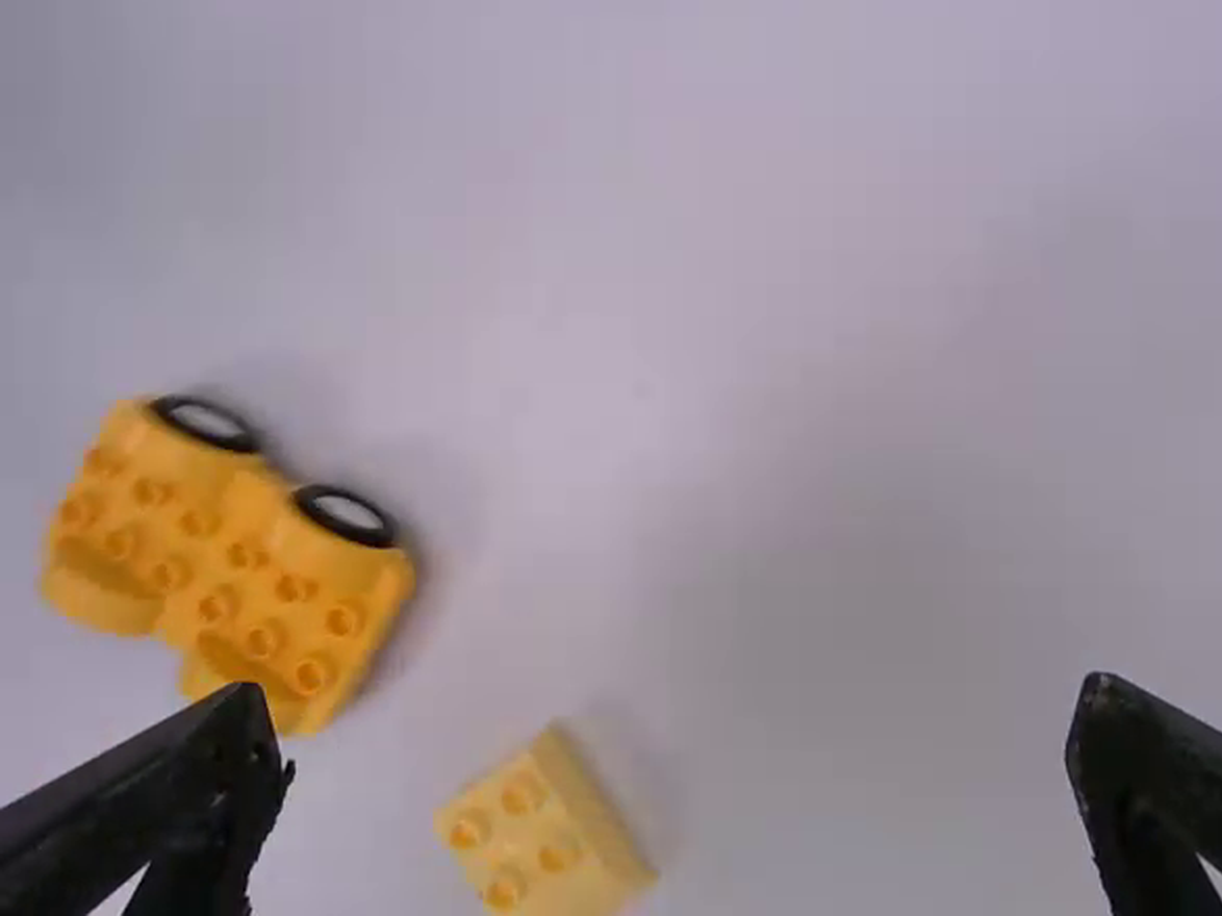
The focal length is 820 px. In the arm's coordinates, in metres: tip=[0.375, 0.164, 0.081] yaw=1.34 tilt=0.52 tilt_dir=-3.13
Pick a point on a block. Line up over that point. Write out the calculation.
Block: at (182, 542)
Where the gripper would land: (739, 582)
Offset right in the picture ≈ -0.142 m
Offset up in the picture ≈ 0.012 m
Picture right, in the arm's axes = (cos(yaw), sin(yaw)) = (cos(1.34), sin(1.34)) = (0.229, 0.973)
Picture up, in the arm's axes = (-sin(yaw), cos(yaw)) = (-0.973, 0.229)
Move = offset right × picture right + offset up × picture up = -0.142 × (0.229, 0.973) + 0.012 × (-0.973, 0.229) = (-0.044, -0.135) m
Goal = tip + move = (0.375, 0.164) + (-0.044, -0.135) = (0.331, 0.029) m
Distance to move = √((-0.044)² + (-0.135)²) = 0.142 m
Already lined up (within 0.02 m)? 0.142 ≥ 0.02, so no
